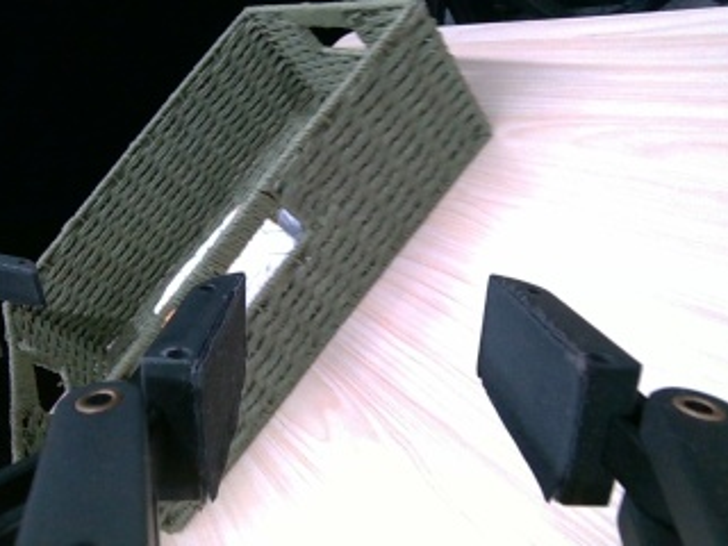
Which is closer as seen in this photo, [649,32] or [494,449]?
[494,449]

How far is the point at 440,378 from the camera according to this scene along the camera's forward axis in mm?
299

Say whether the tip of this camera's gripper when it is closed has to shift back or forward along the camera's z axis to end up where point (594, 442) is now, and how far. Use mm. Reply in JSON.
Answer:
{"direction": "back", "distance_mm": 38}

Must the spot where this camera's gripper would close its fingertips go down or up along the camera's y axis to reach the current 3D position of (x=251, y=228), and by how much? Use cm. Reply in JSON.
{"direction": "up", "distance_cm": 3.3}

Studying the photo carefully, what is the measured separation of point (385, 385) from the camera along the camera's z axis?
317mm

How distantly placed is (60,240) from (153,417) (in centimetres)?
46.7

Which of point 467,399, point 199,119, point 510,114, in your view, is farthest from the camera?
point 199,119

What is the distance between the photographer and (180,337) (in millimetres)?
74

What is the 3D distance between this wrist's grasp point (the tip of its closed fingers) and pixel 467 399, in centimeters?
19.2

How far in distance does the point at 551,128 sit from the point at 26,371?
43.2cm

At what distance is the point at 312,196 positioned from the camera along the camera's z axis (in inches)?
12.18

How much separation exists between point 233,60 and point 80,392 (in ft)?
1.626

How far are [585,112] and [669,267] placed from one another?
0.432ft

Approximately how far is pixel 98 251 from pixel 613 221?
44.7 cm

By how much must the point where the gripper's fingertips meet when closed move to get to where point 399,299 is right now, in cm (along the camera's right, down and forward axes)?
(2.6, 1.2, 23.4)

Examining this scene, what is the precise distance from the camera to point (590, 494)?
0.077 m

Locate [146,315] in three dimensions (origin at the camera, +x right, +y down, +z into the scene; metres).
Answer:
(-0.234, 0.045, 0.512)

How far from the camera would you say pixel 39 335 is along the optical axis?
43.5cm

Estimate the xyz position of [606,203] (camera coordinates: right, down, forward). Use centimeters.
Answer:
(14.0, -4.1, 30.3)

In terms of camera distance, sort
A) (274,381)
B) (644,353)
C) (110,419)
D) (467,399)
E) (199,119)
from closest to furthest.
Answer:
(110,419) < (644,353) < (467,399) < (274,381) < (199,119)

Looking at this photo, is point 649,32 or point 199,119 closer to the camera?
point 649,32

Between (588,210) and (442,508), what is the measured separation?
189mm

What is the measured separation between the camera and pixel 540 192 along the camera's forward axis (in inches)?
13.04

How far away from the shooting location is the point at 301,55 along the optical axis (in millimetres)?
493

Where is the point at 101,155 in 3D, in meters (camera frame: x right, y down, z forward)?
(-0.551, -0.246, 0.984)

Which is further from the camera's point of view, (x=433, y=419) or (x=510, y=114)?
(x=510, y=114)

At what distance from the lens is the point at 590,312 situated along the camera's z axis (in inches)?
10.77
